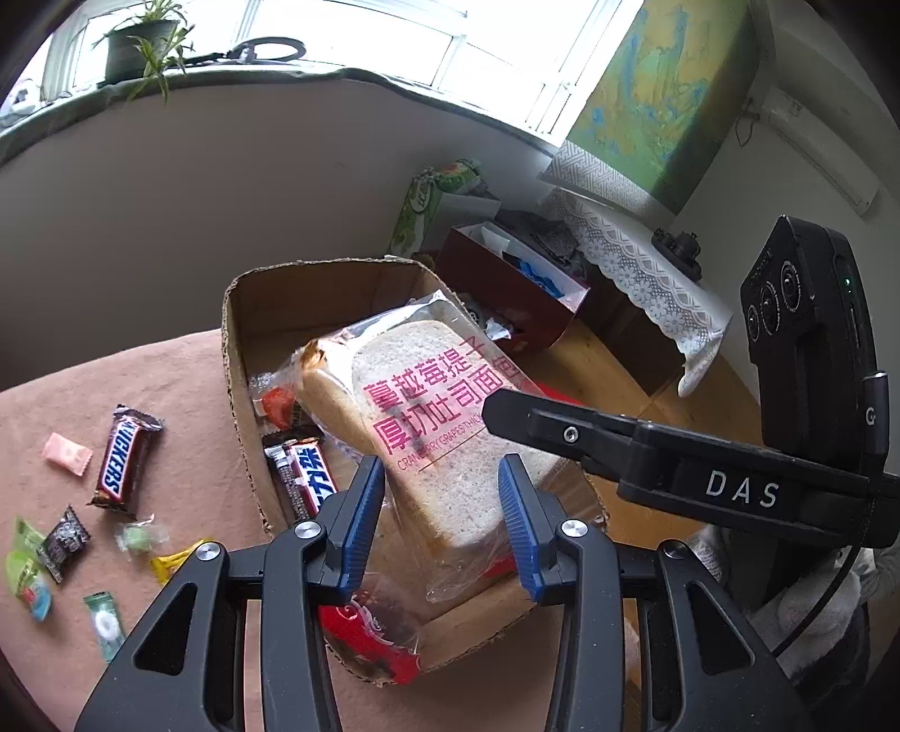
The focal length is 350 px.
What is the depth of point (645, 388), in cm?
103.5
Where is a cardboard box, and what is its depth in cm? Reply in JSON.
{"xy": [473, 265], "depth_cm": 68.1}
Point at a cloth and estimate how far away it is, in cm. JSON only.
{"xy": [689, 313], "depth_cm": 75.4}
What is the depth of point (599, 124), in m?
0.766
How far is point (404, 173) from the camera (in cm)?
68.2
